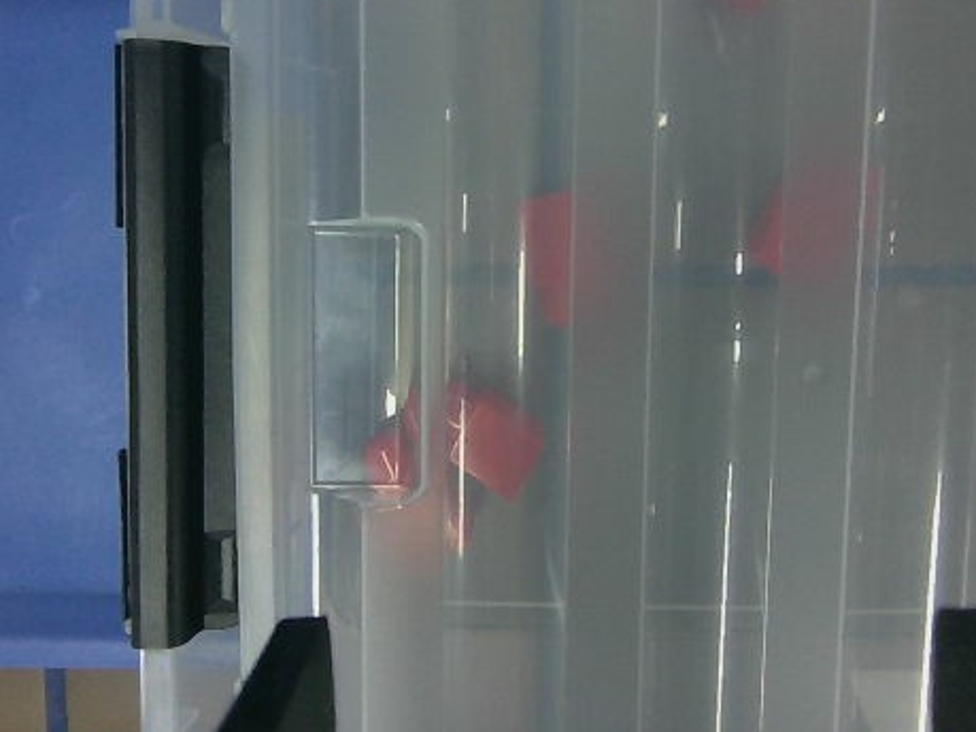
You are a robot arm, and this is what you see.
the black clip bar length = 17.6 centimeters
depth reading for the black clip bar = 28.0 centimeters
